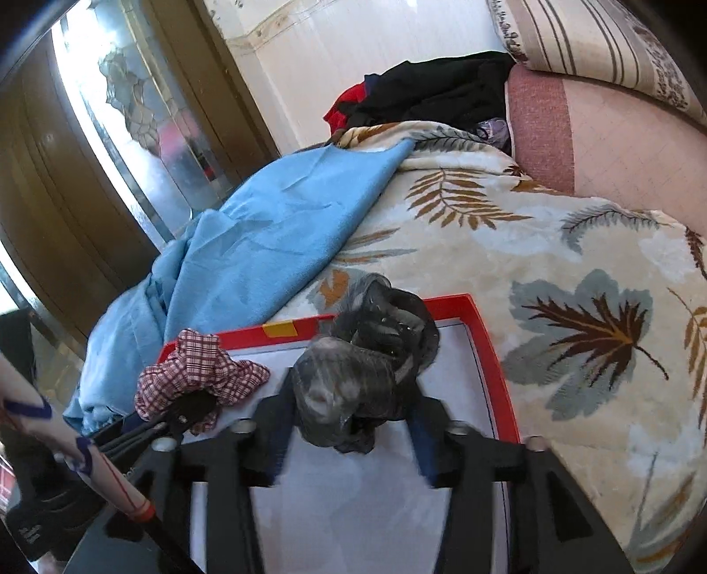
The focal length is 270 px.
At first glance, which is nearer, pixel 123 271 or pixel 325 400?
pixel 325 400

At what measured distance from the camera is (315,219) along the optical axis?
1.116 ft

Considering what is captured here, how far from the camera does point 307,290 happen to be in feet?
0.864

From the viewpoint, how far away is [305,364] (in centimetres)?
9.7

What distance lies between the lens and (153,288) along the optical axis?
0.302m

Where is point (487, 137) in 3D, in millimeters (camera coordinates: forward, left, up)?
(352, -235, 283)

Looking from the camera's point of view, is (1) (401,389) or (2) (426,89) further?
(2) (426,89)

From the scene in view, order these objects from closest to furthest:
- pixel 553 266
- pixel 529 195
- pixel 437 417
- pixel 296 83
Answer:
pixel 437 417
pixel 553 266
pixel 529 195
pixel 296 83

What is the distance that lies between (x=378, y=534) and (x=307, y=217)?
35.4 cm

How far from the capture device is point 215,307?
0.851 ft

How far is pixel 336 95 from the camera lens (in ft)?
2.265

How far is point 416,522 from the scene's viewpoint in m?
0.103

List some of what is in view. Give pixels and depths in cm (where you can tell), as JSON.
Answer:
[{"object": "grey-black scrunchie", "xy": [367, 371], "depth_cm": 9.2}, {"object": "leaf-print blanket", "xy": [553, 265], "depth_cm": 18.9}, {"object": "door", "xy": [58, 177]}]

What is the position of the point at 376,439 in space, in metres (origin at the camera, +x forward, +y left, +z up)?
(0.143, -0.016, -0.078)

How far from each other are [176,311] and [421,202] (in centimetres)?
31.3

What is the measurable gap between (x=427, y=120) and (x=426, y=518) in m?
0.543

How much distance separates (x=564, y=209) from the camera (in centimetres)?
23.3

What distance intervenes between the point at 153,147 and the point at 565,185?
1.053 meters
